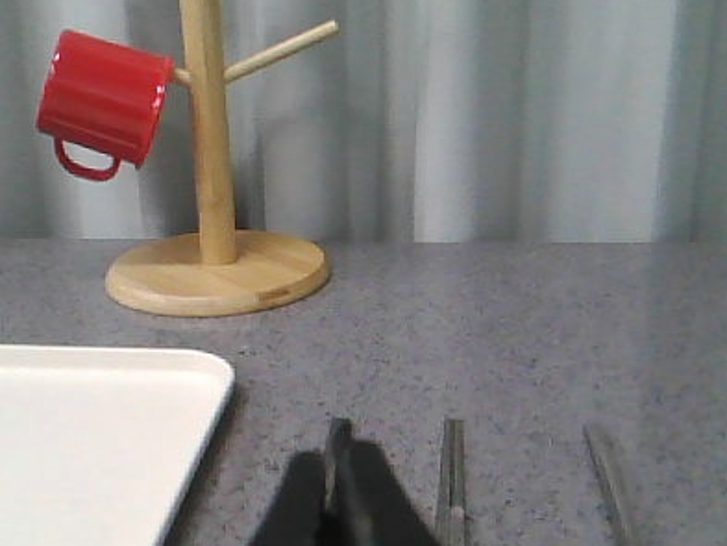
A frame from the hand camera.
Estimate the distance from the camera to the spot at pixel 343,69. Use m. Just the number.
0.664
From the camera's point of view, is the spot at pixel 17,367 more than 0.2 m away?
Yes
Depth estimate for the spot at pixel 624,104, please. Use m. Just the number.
0.656
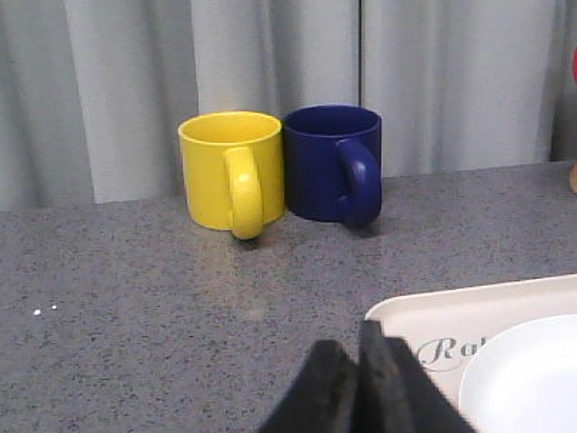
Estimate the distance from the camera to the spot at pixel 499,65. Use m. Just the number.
0.666
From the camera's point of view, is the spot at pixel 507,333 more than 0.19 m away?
Yes
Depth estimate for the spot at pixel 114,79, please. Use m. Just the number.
0.643
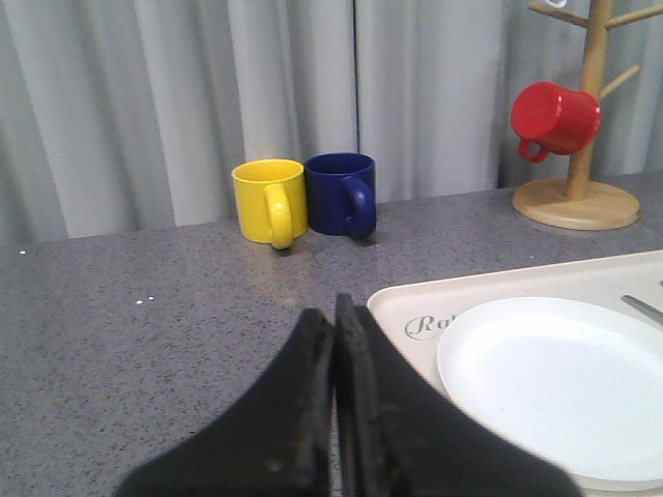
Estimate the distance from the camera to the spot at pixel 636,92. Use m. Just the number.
0.714
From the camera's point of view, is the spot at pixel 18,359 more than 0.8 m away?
No
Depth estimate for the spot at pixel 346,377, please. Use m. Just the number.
0.103
